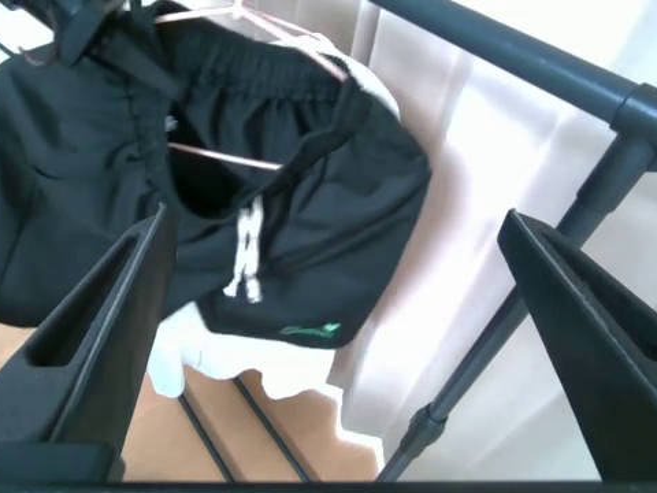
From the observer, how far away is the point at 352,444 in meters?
1.204

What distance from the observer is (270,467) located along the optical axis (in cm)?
112.5

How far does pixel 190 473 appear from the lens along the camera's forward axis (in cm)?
108.2

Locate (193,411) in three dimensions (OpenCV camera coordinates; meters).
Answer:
(-0.369, 0.451, 1.177)

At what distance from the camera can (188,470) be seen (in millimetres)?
1085

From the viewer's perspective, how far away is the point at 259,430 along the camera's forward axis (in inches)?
46.58

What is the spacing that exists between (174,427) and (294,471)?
340 millimetres

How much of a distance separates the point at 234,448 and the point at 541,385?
0.780m

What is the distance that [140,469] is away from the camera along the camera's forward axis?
41.96 inches

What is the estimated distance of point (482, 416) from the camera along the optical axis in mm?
909

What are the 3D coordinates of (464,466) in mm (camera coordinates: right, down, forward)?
(323, 523, 1054)

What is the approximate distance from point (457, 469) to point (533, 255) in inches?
43.86

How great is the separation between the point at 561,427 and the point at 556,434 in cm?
2.8

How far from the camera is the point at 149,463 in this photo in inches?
42.46

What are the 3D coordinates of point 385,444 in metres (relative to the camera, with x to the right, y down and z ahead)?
(0.152, 0.534, 1.189)

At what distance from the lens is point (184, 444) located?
1.126 metres
